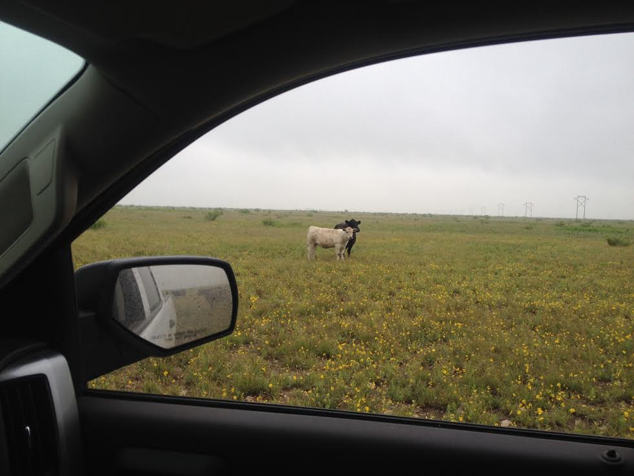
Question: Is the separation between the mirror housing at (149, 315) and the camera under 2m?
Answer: Yep

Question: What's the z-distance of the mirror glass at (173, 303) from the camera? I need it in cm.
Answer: It's 99cm away.

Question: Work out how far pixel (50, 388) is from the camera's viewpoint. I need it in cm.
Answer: Looks like 79cm.

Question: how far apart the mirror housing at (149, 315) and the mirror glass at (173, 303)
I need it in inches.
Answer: Straight line: 2in.

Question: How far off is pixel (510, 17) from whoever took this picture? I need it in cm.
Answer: Looks like 72cm.

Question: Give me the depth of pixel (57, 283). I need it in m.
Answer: 0.86m or so.

